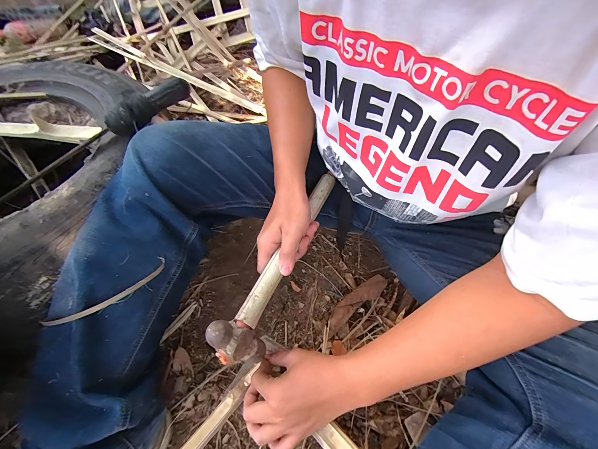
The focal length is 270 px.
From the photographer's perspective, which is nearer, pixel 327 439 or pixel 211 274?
pixel 327 439

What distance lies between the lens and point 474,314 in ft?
0.821

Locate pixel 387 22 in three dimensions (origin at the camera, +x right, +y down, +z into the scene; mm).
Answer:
(68, -154, 203)

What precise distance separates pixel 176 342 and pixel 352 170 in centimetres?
42.3

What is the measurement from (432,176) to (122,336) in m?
0.408

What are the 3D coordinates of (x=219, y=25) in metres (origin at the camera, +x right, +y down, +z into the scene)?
(-0.297, -0.747, 0.996)

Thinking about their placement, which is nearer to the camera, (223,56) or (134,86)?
(134,86)

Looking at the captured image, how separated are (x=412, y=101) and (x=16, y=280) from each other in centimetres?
49.1

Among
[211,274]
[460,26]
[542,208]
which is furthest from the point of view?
[211,274]

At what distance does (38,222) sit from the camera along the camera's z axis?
0.347 metres

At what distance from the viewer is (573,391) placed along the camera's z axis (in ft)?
0.876

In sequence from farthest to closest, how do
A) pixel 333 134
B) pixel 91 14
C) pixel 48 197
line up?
pixel 91 14, pixel 48 197, pixel 333 134

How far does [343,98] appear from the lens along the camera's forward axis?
0.279m

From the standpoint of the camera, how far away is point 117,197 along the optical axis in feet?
1.147

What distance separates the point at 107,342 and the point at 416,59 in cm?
43.9

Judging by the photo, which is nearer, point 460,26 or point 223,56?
point 460,26

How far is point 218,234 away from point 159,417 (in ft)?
1.092

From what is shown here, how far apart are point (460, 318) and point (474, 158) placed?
0.491 ft

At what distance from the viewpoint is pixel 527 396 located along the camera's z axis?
0.284 m

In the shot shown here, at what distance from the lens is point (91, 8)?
1.107 meters

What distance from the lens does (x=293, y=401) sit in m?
0.284

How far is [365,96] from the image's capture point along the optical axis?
0.262m

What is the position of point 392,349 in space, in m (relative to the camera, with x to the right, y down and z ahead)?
(0.098, 0.130, 0.277)
